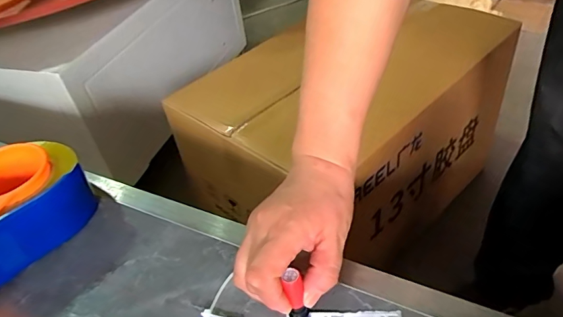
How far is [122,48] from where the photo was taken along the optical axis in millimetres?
872

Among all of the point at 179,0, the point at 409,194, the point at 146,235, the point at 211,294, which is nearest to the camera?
the point at 211,294

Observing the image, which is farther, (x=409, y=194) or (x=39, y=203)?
(x=409, y=194)

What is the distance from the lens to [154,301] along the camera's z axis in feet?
1.179

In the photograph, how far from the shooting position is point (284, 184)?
34.7 centimetres

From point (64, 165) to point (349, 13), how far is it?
0.990ft

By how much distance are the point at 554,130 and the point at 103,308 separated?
52.6cm

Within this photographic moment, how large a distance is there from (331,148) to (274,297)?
0.123 m

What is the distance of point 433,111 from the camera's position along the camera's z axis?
68.5 centimetres

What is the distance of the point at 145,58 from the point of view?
94.1 cm

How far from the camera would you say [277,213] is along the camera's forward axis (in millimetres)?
313

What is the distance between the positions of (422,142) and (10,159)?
55.4 cm

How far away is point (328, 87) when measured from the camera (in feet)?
1.155

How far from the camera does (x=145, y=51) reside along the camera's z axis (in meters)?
0.939

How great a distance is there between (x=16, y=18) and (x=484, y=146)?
889 mm

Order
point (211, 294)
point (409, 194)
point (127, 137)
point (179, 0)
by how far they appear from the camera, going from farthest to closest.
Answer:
point (179, 0)
point (127, 137)
point (409, 194)
point (211, 294)

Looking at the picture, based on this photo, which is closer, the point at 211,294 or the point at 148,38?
the point at 211,294

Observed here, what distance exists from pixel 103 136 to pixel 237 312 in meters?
0.634

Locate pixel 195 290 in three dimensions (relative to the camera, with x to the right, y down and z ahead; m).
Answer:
(-0.071, 0.109, 0.364)

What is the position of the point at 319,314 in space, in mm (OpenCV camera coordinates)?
(28, 118, 333)

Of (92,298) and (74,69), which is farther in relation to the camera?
(74,69)

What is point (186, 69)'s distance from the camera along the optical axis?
3.520 ft

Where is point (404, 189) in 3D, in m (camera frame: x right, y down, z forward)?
(0.202, 0.051, 0.734)
